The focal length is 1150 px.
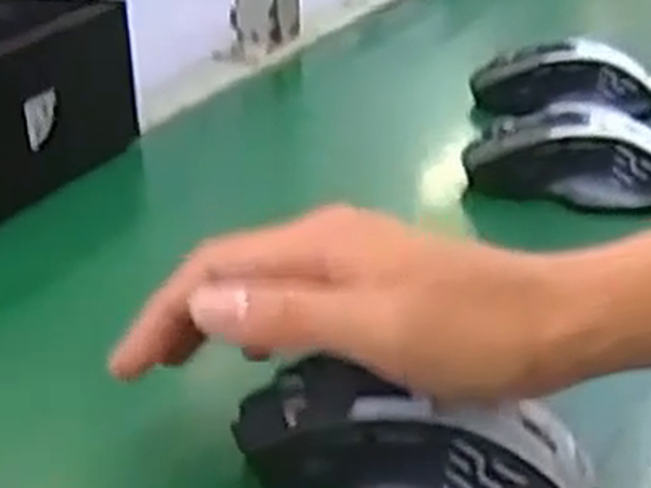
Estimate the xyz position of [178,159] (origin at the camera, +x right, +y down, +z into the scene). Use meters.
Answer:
(-0.095, -0.055, 0.741)

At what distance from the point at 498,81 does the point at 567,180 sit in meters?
0.147

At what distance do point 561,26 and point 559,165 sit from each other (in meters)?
1.031

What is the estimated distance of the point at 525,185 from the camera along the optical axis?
606 mm

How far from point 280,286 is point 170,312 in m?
0.048

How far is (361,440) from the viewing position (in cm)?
36.6

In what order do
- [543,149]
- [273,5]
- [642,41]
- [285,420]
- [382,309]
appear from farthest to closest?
[642,41] → [273,5] → [543,149] → [285,420] → [382,309]

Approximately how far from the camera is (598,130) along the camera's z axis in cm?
60.5

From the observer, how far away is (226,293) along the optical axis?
1.147ft

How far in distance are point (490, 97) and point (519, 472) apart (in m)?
0.394

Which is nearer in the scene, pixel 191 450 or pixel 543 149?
pixel 191 450

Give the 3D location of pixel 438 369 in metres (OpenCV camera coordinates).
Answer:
(0.033, 0.037, 0.344)

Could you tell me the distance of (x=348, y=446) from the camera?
0.367 m

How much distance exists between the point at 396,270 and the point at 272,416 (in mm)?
81

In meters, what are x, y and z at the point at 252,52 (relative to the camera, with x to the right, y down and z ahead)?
(-0.055, -0.145, 0.868)

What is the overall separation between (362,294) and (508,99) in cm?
40.1

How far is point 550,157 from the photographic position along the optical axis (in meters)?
0.597

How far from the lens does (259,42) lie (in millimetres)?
883

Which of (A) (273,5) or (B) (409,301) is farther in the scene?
(A) (273,5)

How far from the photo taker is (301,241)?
0.362 meters

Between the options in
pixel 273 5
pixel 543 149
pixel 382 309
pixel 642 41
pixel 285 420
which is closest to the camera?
pixel 382 309

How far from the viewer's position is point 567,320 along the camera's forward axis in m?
0.350
